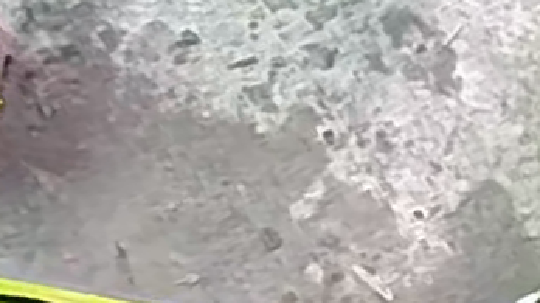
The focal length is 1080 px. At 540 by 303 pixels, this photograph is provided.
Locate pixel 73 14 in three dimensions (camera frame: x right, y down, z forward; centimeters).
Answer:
(-25.2, -17.5, 139.0)

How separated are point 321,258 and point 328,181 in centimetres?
10.3

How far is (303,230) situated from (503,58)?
0.361 m

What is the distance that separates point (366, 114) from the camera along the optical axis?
4.414 feet

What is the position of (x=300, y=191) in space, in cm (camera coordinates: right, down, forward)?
(3.6, 4.8, 128.2)

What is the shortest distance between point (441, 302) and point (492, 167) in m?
0.188

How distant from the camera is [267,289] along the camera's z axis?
1.228 meters

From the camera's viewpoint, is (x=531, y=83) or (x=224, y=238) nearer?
(x=224, y=238)

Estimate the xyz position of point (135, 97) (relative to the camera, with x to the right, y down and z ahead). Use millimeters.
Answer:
(-166, -67, 1334)

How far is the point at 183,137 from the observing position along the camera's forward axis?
1.308 meters

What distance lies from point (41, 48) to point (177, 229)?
0.987 ft

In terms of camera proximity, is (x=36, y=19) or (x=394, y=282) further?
(x=36, y=19)

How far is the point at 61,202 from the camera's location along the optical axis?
1272 millimetres

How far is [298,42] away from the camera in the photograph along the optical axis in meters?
1.389

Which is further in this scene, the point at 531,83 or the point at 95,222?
the point at 531,83

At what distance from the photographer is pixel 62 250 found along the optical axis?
4.054ft

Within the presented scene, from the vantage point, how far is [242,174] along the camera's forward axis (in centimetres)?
129.4

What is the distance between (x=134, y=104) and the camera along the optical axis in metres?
1.329

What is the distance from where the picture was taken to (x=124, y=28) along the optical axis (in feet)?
4.555

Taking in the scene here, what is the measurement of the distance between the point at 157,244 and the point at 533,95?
508 millimetres

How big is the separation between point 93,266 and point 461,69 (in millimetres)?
526
